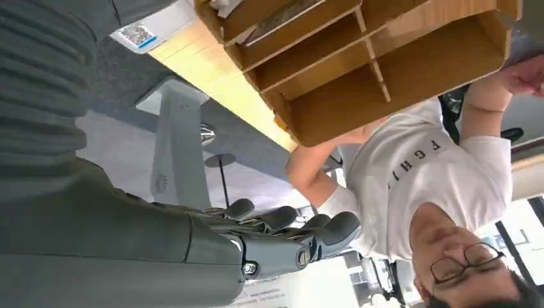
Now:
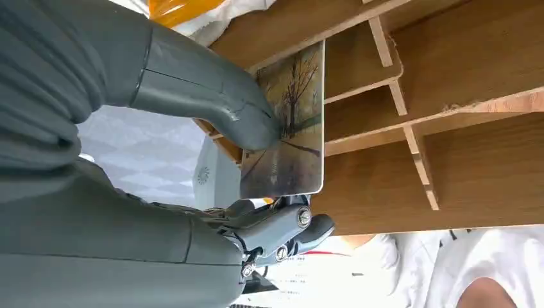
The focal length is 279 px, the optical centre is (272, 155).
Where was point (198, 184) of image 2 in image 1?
[157, 194]
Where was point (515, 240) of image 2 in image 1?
[440, 168]
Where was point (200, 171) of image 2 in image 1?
[157, 177]
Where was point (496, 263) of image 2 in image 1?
[430, 189]
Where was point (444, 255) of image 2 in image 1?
[393, 194]
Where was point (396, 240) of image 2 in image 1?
[354, 191]
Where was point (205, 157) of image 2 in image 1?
[160, 165]
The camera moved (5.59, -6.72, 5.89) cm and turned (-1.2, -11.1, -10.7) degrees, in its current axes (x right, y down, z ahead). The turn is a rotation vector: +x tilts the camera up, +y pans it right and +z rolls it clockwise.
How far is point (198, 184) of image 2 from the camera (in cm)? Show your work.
In image 1: (157, 194)
Lens distortion: small
Corrected for the turn = (157, 194) rotated by (1.2, 11.1, 10.7) degrees = (212, 170)
Disparity in x = 212 - 198 = 14 px
Pixels from centre = 212 - 272 = -60 px
Depth = (focal length · move right - pixels from centre · move ahead) / disparity = (279 · 5.59 - (-60) · 5.89) / 14 = (1559.61 - (-353.4)) / 14 = 1913.01 / 14 = 136.6 cm
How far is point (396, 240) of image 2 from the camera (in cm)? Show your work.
In image 1: (354, 191)
Lens distortion: small
Corrected for the turn = (354, 191) rotated by (1.2, 11.1, 10.7) degrees = (408, 209)
Disparity in y = 209 - 240 = -31 px
Pixels from centre = 209 - 155 = 54 px
Depth = (focal length · move down - pixels from centre · move ahead) / disparity = (279 · (-6.72) - 54 · 5.89) / (-31) = (-1874.88 - 318.06) / (-31) = -2192.94 / (-31) = 70.7 cm
